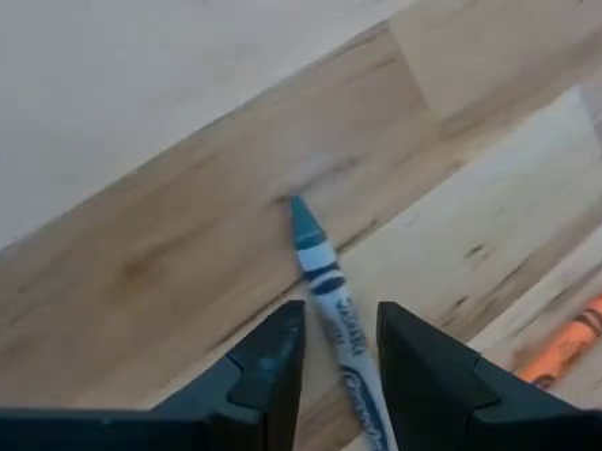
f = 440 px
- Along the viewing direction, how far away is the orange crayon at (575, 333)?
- 13.3 centimeters.
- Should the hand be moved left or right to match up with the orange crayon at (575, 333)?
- Right.
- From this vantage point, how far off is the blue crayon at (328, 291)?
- 10.7 centimeters.
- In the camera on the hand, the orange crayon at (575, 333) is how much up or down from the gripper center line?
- 1.5 centimeters down.
